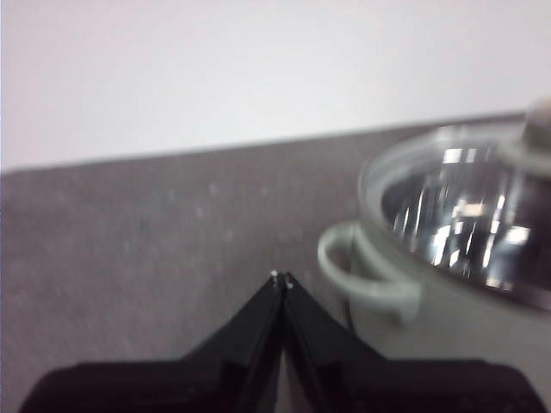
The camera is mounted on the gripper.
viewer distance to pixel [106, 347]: 34.8 cm.
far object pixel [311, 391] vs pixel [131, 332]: Pixel [131, 332].
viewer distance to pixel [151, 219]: 54.0 cm.
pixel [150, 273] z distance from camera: 43.7 cm.
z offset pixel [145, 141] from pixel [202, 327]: 39.4 cm.
